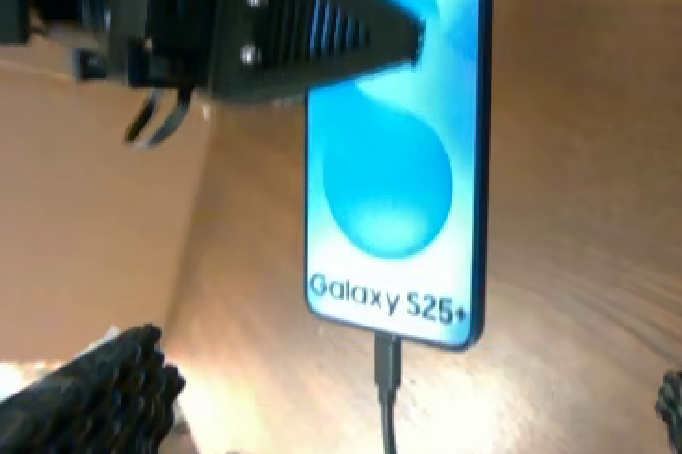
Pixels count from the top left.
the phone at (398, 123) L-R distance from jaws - left: 0.4 in
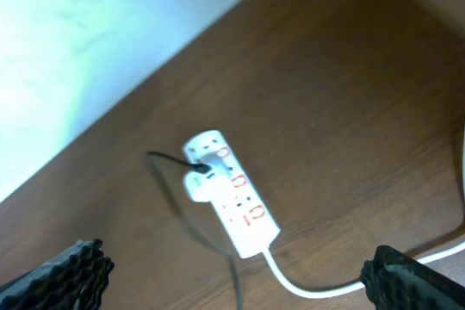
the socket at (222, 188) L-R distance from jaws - left: 1.1 in
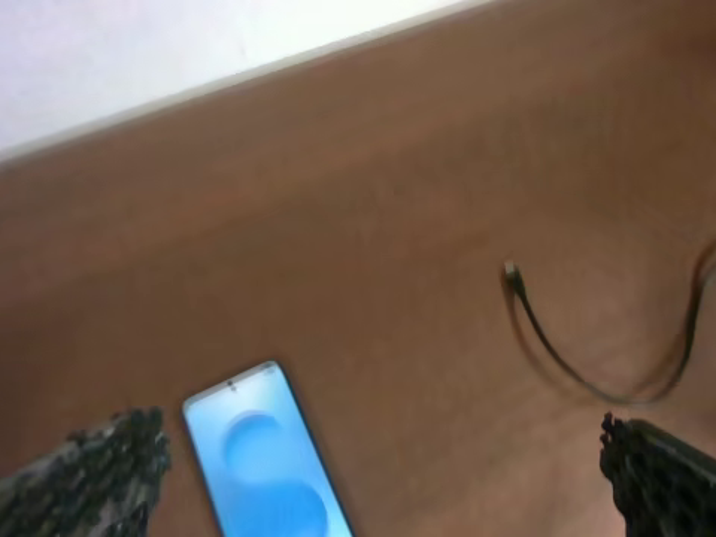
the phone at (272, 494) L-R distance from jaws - left: 3.2 in
